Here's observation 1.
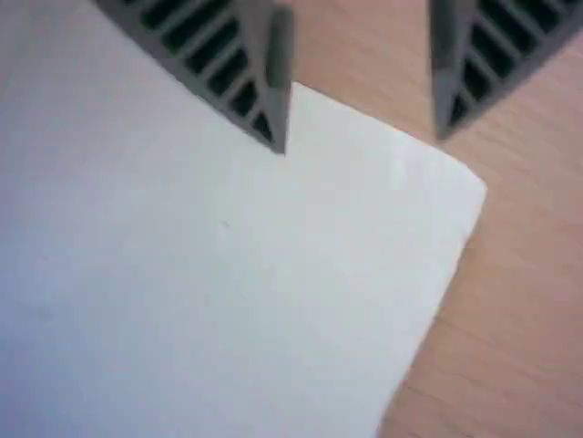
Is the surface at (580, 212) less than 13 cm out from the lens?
No
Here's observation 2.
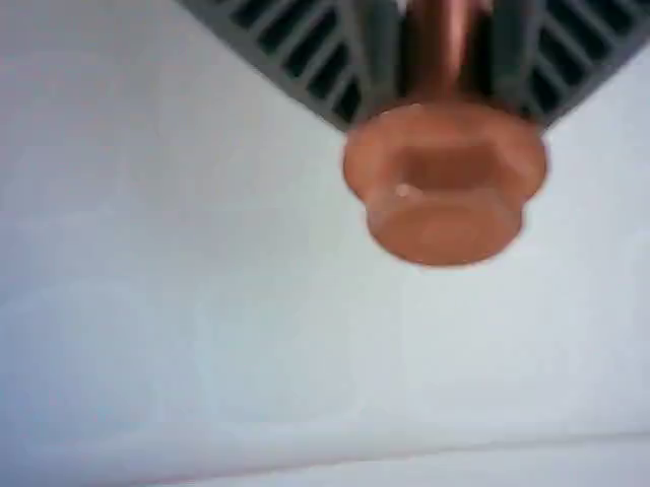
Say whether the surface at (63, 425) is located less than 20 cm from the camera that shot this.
No
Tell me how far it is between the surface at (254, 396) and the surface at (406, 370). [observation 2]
approx 10.2 cm
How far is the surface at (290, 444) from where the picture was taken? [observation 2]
Looks like 29.6 cm.
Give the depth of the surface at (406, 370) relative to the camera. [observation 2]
Roughly 30.6 cm.
